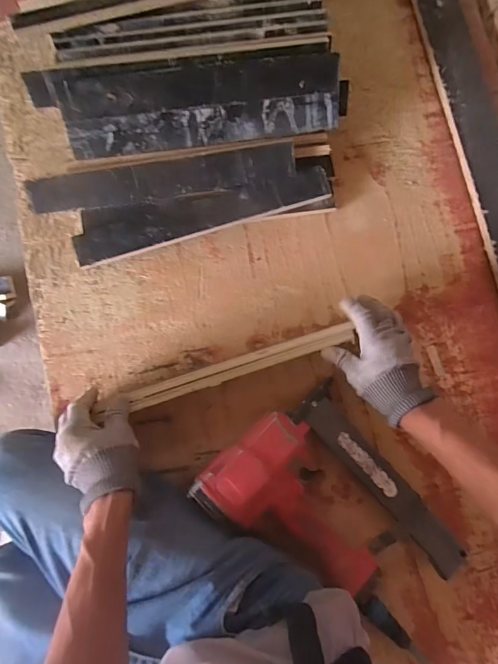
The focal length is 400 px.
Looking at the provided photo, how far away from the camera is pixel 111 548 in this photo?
0.380 metres

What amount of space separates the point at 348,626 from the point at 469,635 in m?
0.286

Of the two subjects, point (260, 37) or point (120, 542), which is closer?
point (120, 542)

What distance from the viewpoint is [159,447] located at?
55.1cm

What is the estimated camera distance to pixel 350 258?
1.993ft

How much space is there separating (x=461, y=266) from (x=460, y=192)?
12.1 cm

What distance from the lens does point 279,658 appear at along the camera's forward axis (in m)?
0.365

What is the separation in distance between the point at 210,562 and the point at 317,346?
11.44 inches

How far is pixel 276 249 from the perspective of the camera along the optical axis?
603 millimetres

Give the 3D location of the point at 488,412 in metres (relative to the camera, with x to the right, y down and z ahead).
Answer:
(0.361, 0.122, 0.598)

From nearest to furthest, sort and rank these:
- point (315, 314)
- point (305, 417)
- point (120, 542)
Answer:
point (120, 542)
point (305, 417)
point (315, 314)

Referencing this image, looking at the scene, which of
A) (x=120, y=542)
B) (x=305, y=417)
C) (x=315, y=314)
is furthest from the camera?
(x=315, y=314)

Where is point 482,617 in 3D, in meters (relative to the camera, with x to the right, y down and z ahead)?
(0.333, 0.409, 0.568)

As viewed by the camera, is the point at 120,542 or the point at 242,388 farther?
the point at 242,388

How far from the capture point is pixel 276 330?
0.589m

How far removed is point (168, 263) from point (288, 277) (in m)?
0.180

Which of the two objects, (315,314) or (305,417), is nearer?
(305,417)

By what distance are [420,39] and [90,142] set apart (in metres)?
0.563

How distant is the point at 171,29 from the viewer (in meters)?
0.547

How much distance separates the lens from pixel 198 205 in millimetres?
581

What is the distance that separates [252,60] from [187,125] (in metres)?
0.120

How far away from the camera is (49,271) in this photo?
585mm

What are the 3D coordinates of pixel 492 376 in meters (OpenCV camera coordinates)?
(0.369, 0.067, 0.604)
